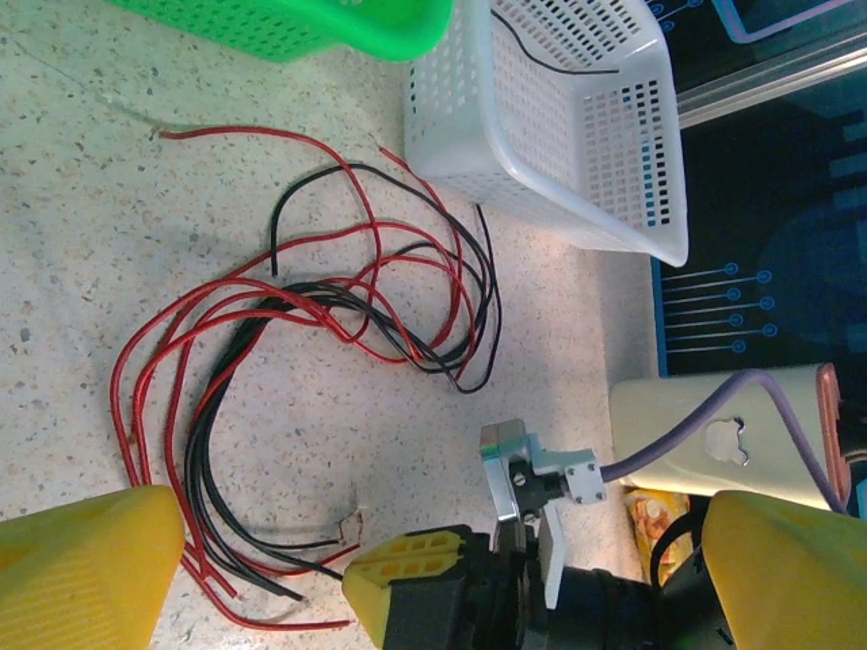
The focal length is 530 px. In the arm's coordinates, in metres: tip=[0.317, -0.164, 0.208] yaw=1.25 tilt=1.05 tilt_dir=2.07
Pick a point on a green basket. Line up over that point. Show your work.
Green basket: at (275, 30)
Spot straight below the gripper: (86, 469)
Error right in the picture ≈ 0.038 m
Error up in the picture ≈ 0.207 m
Picture right, in the arm's axes = (cos(yaw), sin(yaw)) = (cos(1.25), sin(1.25)) = (0.315, 0.949)
Picture up, in the arm's axes = (-sin(yaw), cos(yaw)) = (-0.949, 0.315)
Move = error right × picture right + error up × picture up = 0.038 × (0.315, 0.949) + 0.207 × (-0.949, 0.315) = (-0.184, 0.101) m
Target = tip + move = (0.317, -0.164) + (-0.184, 0.101) = (0.133, -0.063) m
Distance to move = √((-0.184)² + 0.101²) = 0.210 m
Lined up already (within 0.02 m)? 0.210 ≥ 0.02, so no
